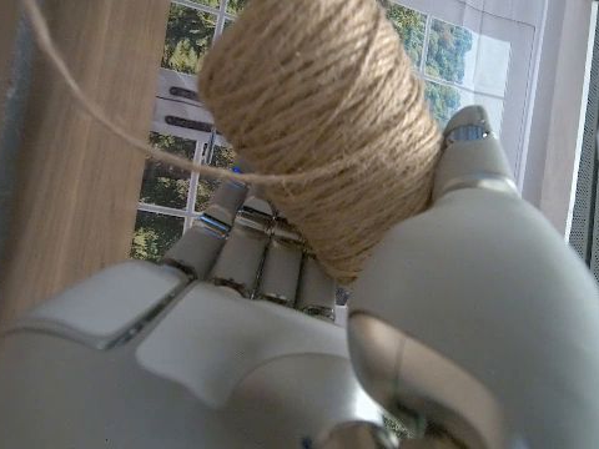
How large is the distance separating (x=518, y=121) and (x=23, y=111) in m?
0.809

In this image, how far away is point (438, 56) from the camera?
579 mm

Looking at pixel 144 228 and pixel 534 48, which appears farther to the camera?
pixel 534 48

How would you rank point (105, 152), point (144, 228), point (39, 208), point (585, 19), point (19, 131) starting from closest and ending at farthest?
point (19, 131)
point (39, 208)
point (105, 152)
point (144, 228)
point (585, 19)

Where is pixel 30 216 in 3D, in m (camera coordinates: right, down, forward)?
(-0.225, -0.006, 0.241)

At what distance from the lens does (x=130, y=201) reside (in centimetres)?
43.9

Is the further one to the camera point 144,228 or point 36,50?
point 144,228

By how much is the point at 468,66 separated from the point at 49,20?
2.245ft

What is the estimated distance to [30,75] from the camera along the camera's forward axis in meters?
0.225

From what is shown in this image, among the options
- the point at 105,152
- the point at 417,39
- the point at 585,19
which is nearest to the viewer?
the point at 105,152

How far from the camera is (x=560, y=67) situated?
2.082ft

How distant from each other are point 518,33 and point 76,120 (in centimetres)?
83.7

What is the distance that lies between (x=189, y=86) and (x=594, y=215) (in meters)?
1.456

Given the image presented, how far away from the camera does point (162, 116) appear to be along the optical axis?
19.00 inches

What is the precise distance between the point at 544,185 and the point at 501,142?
5.68 inches

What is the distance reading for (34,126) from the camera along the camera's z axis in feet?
0.768

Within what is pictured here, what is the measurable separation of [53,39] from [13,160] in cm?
10.1

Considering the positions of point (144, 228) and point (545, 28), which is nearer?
point (144, 228)

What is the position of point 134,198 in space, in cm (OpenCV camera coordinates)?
(-26.1, -3.7, 45.1)

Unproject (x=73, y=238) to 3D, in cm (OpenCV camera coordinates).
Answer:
(-24.1, 1.5, 30.4)

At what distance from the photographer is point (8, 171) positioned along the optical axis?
0.214 m

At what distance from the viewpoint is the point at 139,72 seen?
41.2 centimetres

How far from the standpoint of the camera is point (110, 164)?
364 mm
